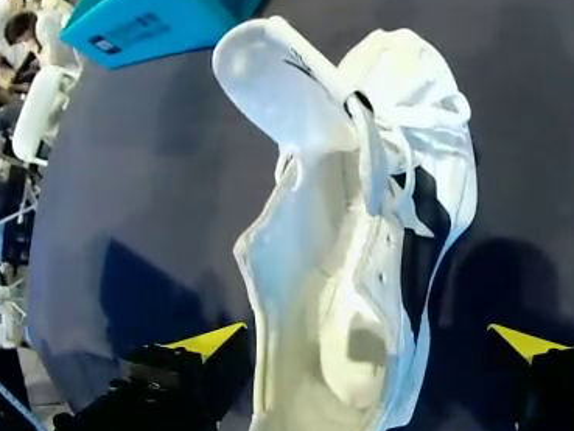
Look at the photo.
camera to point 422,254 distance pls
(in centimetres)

15.0 centimetres

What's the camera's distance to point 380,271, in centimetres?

12.1 centimetres

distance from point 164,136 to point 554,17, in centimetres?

43.7 centimetres

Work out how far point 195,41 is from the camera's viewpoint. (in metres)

0.363 metres

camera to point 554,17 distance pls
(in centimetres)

17.6 centimetres

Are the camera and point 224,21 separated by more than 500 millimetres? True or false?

false

